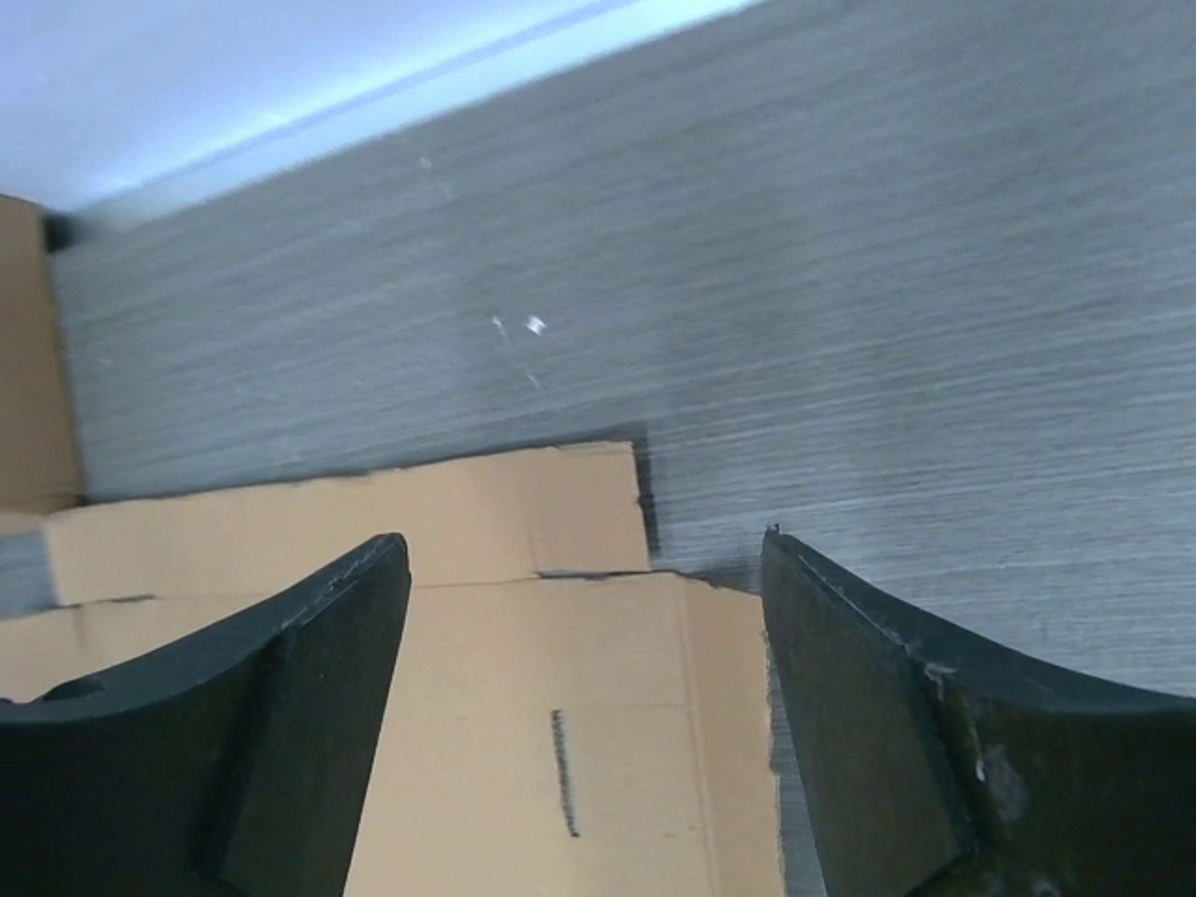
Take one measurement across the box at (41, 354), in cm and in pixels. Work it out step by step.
Actual span ≈ 18.3 cm
Opposite edges: (41, 215), (41, 516)
Span in pixels = 516 − 215 = 301 px
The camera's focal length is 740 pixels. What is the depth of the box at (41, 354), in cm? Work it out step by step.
Depth = focal length × actual span / span in pixels = 740 × 18.3 / 301 = 45.0 cm
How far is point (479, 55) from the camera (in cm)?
32.6
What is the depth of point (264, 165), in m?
0.379
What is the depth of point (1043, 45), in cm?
25.0
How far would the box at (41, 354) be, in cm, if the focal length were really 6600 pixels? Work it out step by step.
Depth = focal length × actual span / span in pixels = 6600 × 18.3 / 301 = 401.3 cm
